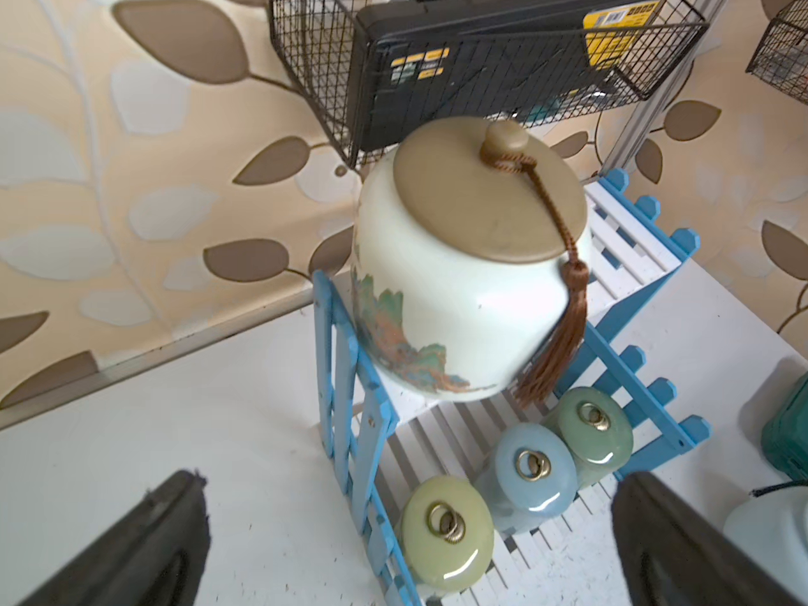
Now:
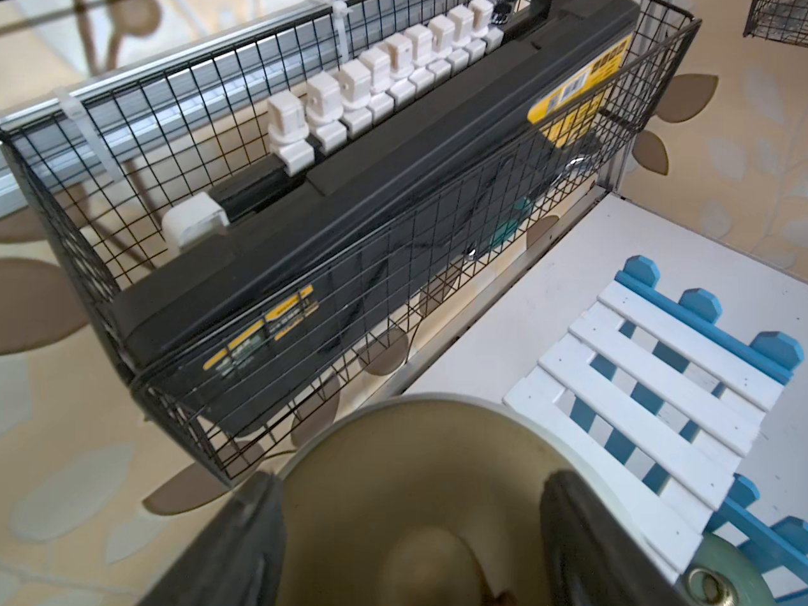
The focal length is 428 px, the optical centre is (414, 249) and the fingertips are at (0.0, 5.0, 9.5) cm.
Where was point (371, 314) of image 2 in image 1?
[456, 105]
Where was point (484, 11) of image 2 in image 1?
out of view
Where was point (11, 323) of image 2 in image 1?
[197, 54]
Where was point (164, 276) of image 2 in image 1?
[386, 6]
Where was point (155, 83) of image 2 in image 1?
out of view
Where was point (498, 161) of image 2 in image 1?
[557, 42]
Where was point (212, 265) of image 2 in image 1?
[411, 10]
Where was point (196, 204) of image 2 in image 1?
out of view
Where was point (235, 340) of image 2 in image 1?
[409, 56]
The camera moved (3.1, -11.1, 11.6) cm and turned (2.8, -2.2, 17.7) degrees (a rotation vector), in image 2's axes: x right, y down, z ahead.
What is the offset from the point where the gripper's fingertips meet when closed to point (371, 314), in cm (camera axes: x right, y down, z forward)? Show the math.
Same point in image 1: (456, 105)
Lens distortion: small, but non-square pixels can throw off triangulation
Depth by eye ≈ 18.3 cm
Right of the camera ≈ -1.8 cm
Down from the camera ≈ 2.6 cm
From the fingertips = (right, down, depth) - fingertips = (-1.8, 2.6, 18.3) - (0.0, 5.0, 9.5) = (-1.8, -2.4, 8.8) cm
Is that point where the fingertips would close? no
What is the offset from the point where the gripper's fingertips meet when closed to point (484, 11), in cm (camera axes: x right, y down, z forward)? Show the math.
Same point in image 1: out of view, so can't triangulate
Depth by eye ≈ 20.6 cm
Right of the camera ≈ 3.4 cm
Down from the camera ≈ -10.8 cm
From the fingertips = (right, down, depth) - fingertips = (3.4, -10.8, 20.6) - (0.0, 5.0, 9.5) = (3.4, -15.8, 11.1) cm
Is that point where the fingertips would close? no
